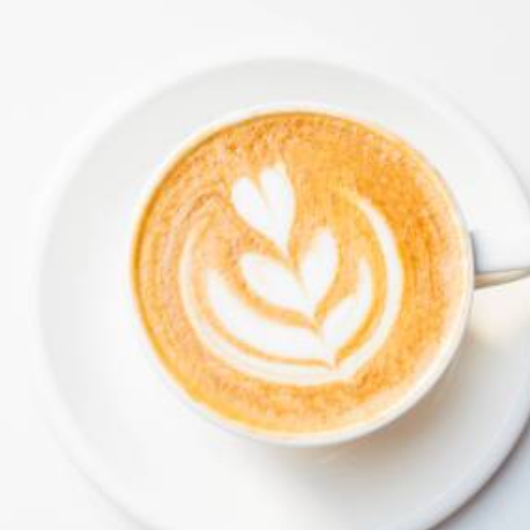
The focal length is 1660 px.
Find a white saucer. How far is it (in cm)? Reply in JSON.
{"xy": [224, 463], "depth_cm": 49.1}
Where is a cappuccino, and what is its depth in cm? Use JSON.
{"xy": [301, 271], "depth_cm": 46.8}
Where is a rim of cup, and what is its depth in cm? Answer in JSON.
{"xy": [426, 374], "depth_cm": 46.9}
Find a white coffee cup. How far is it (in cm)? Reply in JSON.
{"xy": [478, 271], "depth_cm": 46.8}
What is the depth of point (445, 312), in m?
0.471
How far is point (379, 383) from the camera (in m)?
0.471
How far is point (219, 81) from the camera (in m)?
0.487
